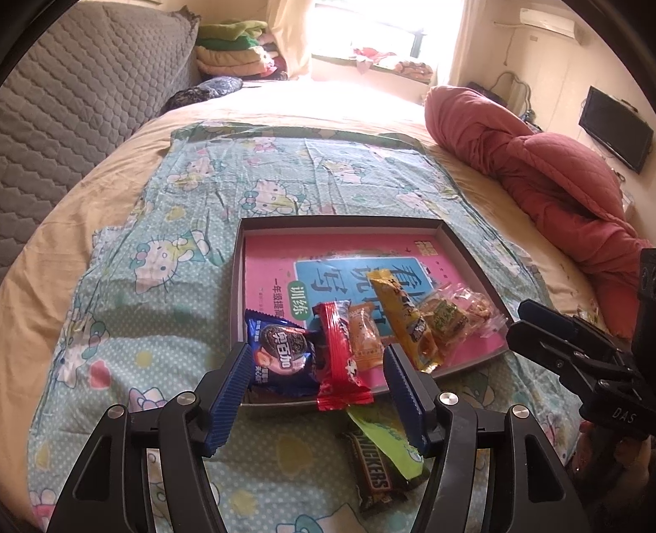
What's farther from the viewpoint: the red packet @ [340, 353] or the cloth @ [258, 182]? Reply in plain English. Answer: In this photo, of the red packet @ [340, 353] and the cloth @ [258, 182], the more distant one is the cloth.
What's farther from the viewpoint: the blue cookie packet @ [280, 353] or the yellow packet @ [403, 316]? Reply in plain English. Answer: In this photo, of the blue cookie packet @ [280, 353] and the yellow packet @ [403, 316], the more distant one is the yellow packet.
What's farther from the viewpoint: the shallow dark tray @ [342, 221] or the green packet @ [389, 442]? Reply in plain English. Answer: In this photo, of the shallow dark tray @ [342, 221] and the green packet @ [389, 442], the more distant one is the shallow dark tray.
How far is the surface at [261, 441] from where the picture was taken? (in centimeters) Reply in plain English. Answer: Along the camera's viewing axis, the surface at [261, 441] is 15.9 cm out.
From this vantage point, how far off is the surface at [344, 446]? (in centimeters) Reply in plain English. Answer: The surface at [344, 446] is at a depth of 17.0 cm.
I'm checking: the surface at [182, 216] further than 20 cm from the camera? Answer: Yep.
